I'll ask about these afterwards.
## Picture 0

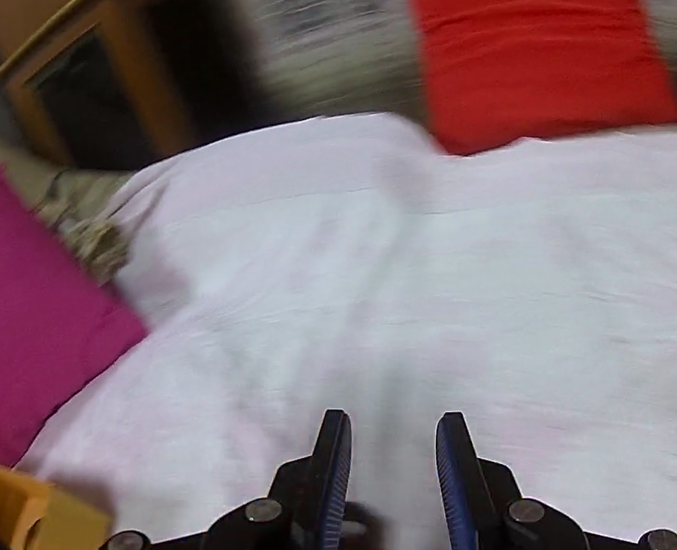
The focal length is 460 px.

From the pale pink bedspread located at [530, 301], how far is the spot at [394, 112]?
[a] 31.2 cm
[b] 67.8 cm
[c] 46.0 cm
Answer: [b] 67.8 cm
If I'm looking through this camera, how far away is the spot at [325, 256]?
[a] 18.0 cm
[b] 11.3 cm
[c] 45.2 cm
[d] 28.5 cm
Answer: [c] 45.2 cm
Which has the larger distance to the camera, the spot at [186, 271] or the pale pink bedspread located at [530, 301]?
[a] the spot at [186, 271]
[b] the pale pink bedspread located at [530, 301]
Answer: [a] the spot at [186, 271]
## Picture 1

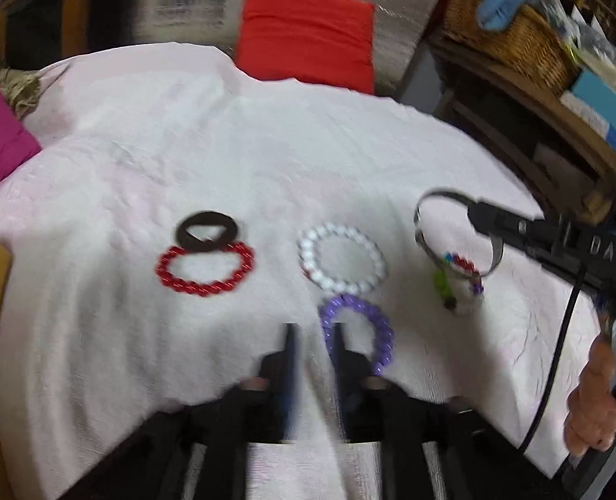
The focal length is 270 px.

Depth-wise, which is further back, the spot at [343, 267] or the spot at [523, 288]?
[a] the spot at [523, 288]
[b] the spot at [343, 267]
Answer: [a] the spot at [523, 288]
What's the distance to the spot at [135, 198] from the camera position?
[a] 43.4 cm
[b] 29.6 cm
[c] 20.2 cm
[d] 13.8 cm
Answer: [c] 20.2 cm
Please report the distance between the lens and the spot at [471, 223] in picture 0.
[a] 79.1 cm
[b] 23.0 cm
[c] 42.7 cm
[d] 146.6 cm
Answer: [c] 42.7 cm
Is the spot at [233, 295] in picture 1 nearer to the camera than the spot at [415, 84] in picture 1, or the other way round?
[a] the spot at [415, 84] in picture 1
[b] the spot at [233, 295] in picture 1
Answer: [b] the spot at [233, 295] in picture 1
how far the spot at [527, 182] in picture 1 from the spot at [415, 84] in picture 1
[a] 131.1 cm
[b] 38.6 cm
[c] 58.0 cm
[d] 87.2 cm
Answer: [c] 58.0 cm
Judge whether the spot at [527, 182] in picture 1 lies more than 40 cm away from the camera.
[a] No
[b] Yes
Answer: [b] Yes
